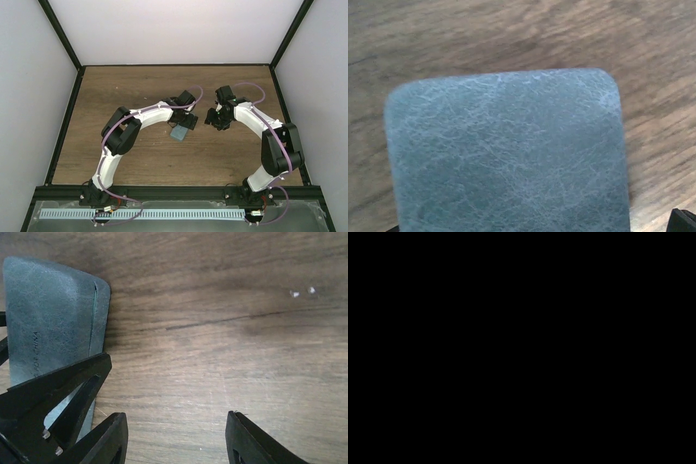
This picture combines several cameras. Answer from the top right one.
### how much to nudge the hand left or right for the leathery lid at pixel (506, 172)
0.013 m to the left

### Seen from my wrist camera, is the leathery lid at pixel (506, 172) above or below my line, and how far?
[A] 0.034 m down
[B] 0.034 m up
B

